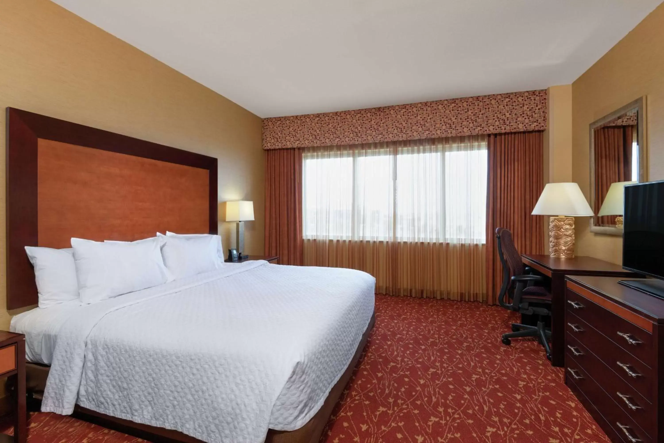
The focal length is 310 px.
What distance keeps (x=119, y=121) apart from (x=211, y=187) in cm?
126

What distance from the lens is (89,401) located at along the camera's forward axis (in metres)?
1.72

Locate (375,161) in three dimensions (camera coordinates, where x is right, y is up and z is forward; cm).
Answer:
(69, 94, 481)

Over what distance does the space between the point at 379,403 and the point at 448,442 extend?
48 cm

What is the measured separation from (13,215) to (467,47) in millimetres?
3852

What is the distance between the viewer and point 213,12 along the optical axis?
2.41 metres

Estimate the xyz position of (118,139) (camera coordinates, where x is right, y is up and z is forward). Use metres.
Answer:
(-1.87, 0.72, 2.69)

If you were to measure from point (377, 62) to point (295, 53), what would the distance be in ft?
2.80

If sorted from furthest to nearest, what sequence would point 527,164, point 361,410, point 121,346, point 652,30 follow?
point 527,164, point 652,30, point 361,410, point 121,346

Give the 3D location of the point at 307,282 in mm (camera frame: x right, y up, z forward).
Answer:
(-217, -532, 2682)

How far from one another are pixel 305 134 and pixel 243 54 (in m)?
1.97

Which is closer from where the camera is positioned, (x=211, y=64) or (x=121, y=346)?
(x=121, y=346)

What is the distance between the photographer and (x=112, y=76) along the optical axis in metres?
2.71

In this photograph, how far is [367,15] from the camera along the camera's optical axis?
2449 mm

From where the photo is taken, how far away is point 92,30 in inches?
101

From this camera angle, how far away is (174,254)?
113 inches

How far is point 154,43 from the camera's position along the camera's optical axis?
2.85 metres

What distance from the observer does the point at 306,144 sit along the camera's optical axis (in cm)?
495

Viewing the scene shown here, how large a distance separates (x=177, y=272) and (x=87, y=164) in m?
1.13

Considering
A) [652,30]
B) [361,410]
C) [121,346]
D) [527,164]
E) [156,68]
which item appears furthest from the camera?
[527,164]

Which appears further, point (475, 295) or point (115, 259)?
point (475, 295)

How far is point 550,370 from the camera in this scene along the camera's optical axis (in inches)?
98.5

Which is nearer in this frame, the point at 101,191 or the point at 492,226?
the point at 101,191
